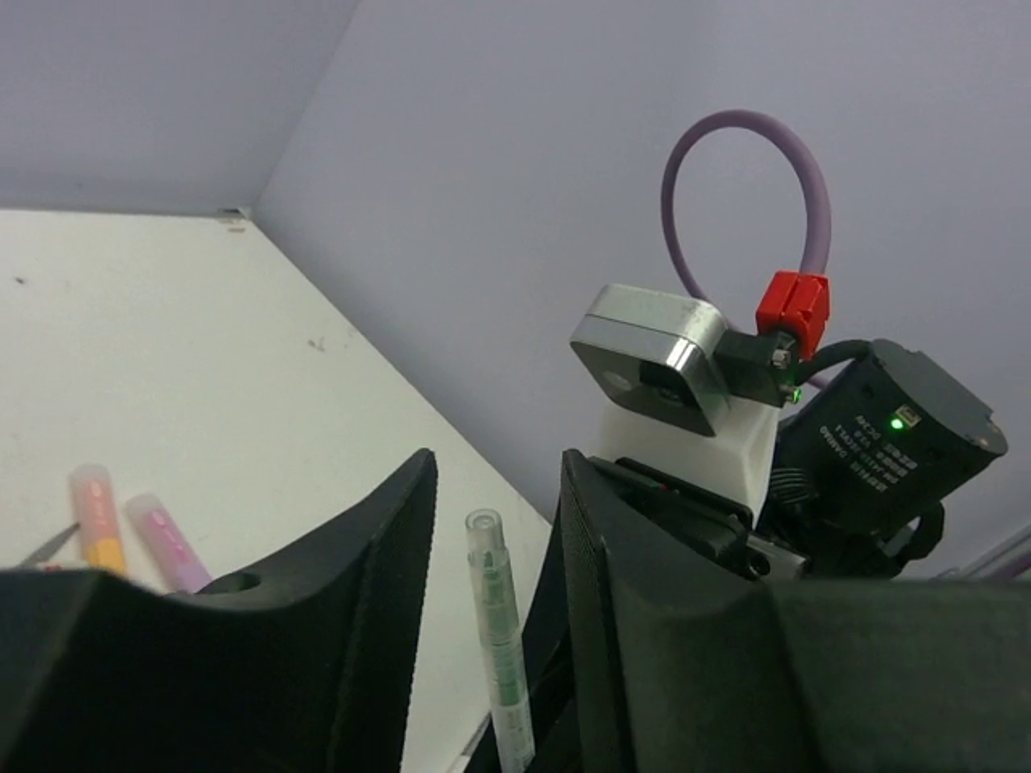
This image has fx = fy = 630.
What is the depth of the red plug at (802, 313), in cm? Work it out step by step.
Physical size ~ 2.0 cm
Edges: (762, 299), (827, 323)
Size in the image = sqrt((827 - 762)**2 + (323 - 299)**2) = 69 px
Distance = focal length * physical size / size in the image = 630 * 2.0 / 69 = 18.3 cm
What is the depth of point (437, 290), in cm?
88.3
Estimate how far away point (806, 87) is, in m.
0.663
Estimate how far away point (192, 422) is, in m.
0.590
